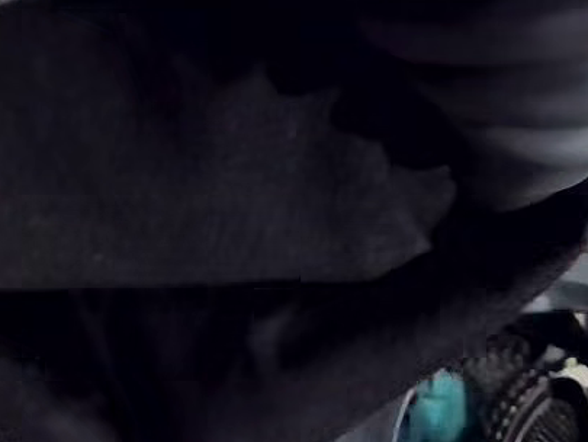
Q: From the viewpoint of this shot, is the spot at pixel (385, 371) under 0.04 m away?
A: Nope
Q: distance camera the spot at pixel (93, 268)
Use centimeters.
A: 8.3 cm
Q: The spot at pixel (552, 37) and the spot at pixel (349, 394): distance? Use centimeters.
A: 7.2 cm
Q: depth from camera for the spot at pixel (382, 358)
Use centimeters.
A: 8.8 cm
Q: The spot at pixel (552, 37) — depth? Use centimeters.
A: 5.3 cm
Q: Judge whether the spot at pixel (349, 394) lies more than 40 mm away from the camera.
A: Yep
